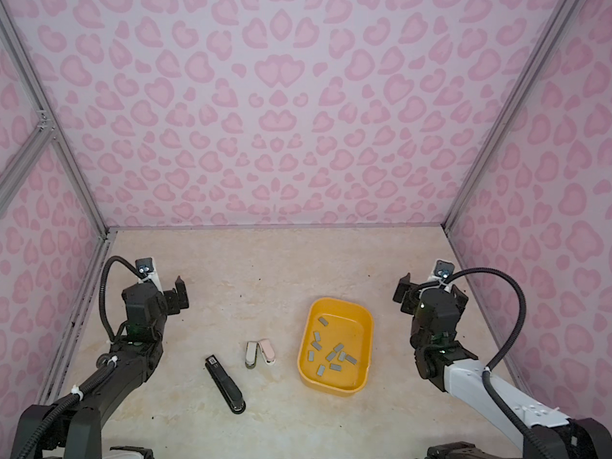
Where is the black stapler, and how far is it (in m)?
(230, 390), 0.848 m
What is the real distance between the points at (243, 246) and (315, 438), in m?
0.605
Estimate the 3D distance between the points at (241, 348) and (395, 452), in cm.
42.3
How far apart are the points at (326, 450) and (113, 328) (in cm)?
53.1
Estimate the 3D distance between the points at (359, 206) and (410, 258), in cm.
23.3
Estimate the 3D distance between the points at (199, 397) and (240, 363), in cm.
12.8
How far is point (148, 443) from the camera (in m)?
0.811
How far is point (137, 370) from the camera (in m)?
0.607
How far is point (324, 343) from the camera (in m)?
0.958
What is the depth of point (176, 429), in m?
0.835
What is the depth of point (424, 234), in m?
1.226
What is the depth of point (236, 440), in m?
0.818
